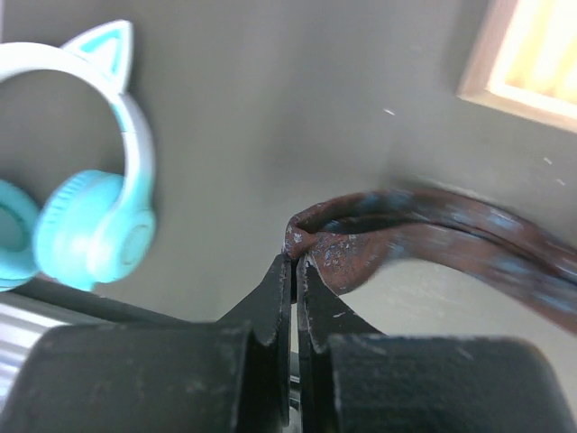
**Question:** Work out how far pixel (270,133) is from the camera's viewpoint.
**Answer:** around 28.3 cm

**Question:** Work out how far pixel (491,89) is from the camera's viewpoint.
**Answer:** around 22.1 cm

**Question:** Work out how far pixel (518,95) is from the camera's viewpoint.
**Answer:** around 21.9 cm

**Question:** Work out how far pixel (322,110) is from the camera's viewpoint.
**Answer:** around 27.7 cm

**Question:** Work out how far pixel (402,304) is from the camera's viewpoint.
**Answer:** around 30.9 cm

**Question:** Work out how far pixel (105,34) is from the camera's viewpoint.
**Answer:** around 25.0 cm

